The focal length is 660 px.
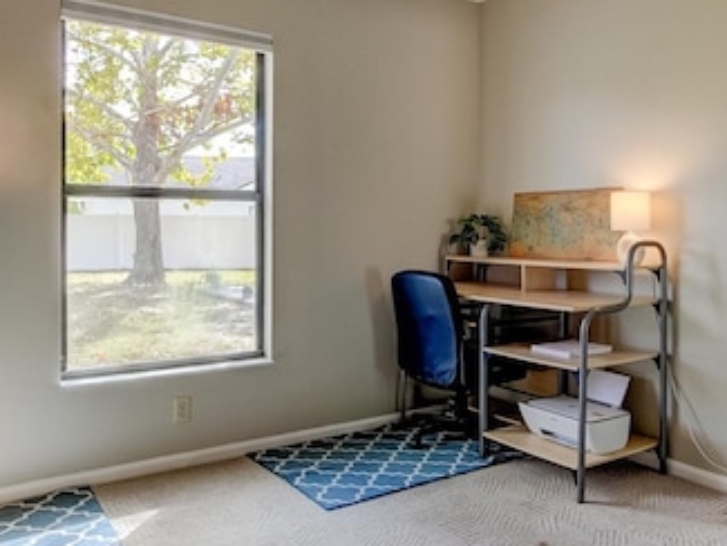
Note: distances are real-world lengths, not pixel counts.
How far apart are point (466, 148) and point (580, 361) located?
5.95 feet

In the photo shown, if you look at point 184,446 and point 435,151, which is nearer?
point 184,446

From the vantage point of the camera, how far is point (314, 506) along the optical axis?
287cm

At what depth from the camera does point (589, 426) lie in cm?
295

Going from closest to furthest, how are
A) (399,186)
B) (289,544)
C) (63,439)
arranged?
(289,544) < (63,439) < (399,186)

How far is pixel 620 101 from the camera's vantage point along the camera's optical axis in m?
3.32

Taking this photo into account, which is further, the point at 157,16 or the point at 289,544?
the point at 157,16

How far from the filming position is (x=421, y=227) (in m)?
4.06

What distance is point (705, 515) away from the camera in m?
2.74

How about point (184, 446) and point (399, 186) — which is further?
point (399, 186)

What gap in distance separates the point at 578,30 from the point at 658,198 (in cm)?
107

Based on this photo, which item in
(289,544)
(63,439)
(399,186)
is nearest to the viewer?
(289,544)

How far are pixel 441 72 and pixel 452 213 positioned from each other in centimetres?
89

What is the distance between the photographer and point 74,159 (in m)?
3.05

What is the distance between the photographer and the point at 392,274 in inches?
156

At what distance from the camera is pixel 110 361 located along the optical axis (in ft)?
10.5

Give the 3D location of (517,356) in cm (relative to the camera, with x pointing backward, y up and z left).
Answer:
(-324, -40, -76)

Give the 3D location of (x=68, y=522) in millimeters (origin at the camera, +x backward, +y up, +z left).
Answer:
(-2741, -968, 1151)

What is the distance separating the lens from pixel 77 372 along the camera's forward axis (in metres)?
3.11

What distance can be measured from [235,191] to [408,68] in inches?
52.0

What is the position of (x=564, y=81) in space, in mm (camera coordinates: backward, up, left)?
(-3618, 1088, -1144)

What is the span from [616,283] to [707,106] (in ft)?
3.21

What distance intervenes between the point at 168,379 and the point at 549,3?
2908 millimetres
